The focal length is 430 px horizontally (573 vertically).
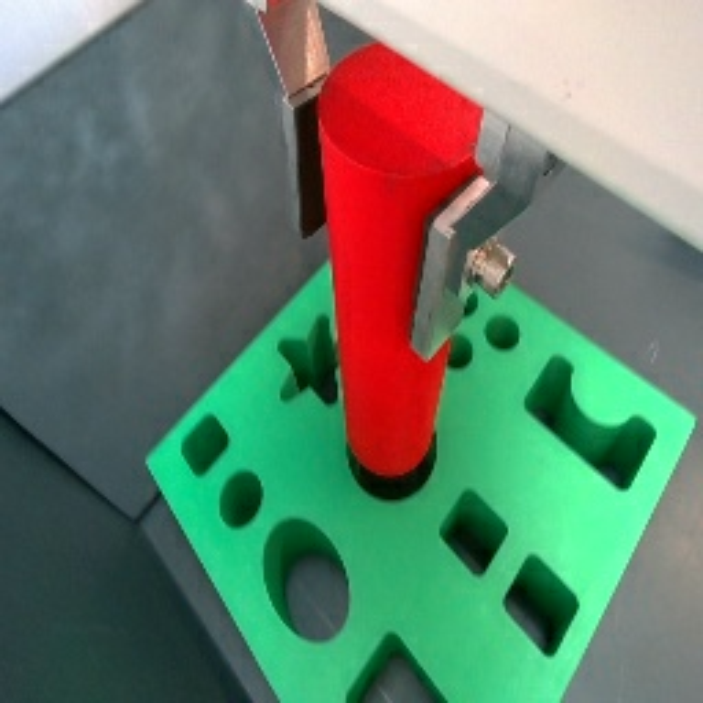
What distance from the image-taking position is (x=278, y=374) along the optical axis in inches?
11.27

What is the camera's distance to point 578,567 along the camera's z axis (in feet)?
0.689

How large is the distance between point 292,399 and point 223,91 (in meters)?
0.195

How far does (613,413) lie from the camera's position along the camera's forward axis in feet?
0.792

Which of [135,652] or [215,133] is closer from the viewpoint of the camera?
[135,652]

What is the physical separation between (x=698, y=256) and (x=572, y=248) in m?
0.092

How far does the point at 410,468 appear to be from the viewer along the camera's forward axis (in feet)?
0.726

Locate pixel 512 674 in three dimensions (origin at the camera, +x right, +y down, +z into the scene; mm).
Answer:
(77, 110, 195)

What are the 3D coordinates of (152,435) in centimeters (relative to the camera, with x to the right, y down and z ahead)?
(-13.9, 4.4, 31.2)

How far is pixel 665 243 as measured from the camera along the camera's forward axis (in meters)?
0.349

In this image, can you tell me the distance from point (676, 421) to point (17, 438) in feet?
1.289

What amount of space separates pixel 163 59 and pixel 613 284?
0.370m

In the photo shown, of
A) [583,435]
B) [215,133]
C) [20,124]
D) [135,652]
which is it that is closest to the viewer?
[135,652]

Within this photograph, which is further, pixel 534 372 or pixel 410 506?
pixel 534 372

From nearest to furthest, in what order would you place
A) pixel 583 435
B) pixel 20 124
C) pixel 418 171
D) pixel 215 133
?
pixel 418 171
pixel 583 435
pixel 20 124
pixel 215 133

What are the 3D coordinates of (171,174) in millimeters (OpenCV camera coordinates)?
(-127, -100, 317)

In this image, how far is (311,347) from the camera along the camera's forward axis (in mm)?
306

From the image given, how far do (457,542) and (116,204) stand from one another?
0.287 meters

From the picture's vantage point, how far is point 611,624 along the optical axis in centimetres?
24.0

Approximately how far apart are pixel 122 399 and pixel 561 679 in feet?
0.956

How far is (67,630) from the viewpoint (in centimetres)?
19.4

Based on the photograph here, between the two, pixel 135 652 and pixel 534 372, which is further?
pixel 534 372

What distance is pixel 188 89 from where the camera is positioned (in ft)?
1.058
